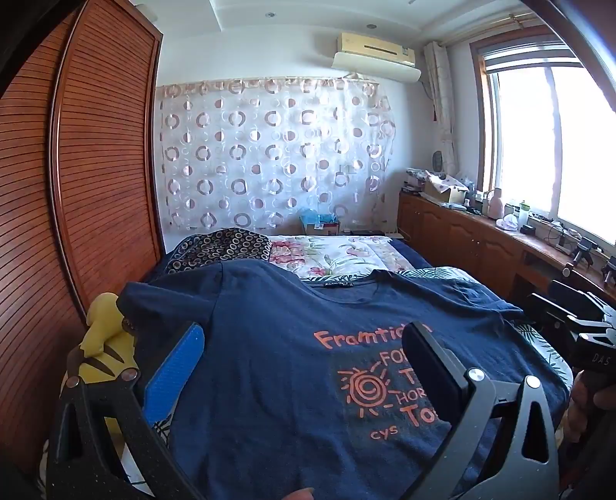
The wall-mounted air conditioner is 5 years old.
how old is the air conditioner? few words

5 years old.

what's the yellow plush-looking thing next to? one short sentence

It is next to the brown slatted wardrobe doors on the left.

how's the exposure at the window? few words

Overexposed, blown out to white.

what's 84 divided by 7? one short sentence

84 divided by 7 is 12.

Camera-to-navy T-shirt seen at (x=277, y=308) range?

0.34m.

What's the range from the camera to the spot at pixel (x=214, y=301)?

0.30m.

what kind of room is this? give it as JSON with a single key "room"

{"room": "bedroom"}

